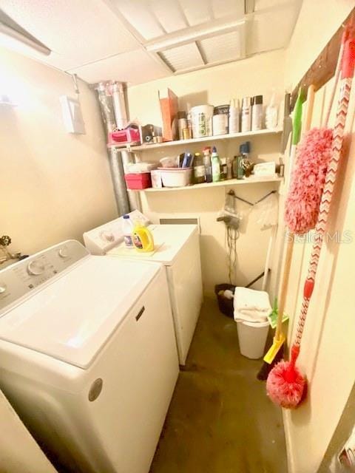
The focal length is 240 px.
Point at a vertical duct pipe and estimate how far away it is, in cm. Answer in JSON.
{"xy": [112, 123], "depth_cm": 190.9}
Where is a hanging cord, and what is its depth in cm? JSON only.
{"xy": [231, 252], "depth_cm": 213.2}
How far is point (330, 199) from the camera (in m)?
0.84
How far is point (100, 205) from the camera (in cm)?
195.3
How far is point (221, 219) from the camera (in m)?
2.00
